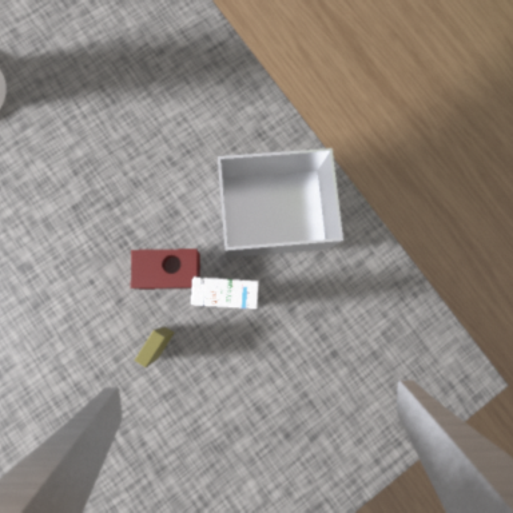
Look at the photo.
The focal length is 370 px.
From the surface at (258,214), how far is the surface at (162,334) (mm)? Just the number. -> 166
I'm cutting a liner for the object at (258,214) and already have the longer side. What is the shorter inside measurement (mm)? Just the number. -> 88
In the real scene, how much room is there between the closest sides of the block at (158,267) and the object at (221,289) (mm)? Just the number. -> 7
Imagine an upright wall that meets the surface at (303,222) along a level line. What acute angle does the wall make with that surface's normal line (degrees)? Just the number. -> 0
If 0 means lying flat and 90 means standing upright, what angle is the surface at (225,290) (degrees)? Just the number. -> 0
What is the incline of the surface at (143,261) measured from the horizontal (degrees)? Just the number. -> 0
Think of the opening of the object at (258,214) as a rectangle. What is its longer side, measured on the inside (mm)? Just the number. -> 109
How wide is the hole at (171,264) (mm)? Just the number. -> 19
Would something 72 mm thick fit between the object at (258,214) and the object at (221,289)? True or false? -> false
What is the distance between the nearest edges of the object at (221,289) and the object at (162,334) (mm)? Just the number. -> 45
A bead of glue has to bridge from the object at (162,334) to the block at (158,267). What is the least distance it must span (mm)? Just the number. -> 39
